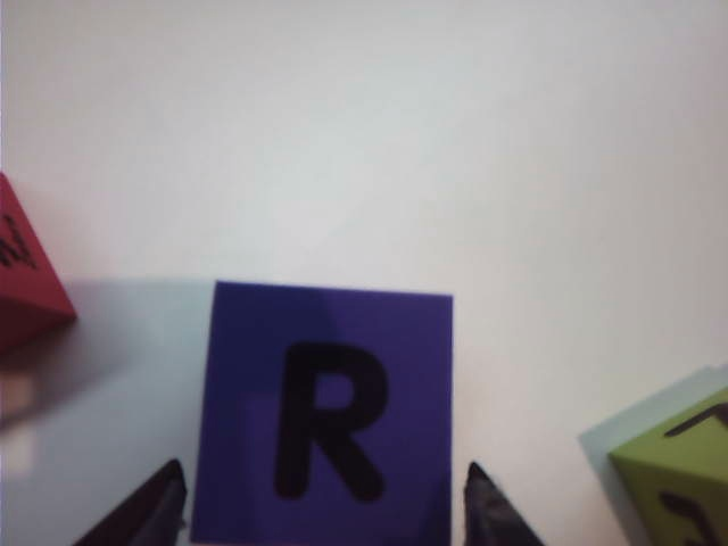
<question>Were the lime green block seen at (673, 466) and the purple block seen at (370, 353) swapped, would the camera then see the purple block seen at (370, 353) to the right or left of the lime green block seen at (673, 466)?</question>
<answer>right</answer>
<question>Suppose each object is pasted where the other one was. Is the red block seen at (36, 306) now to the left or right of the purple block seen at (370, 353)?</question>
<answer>right</answer>
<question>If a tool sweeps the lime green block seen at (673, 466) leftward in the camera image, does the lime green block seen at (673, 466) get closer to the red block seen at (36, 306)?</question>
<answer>yes</answer>
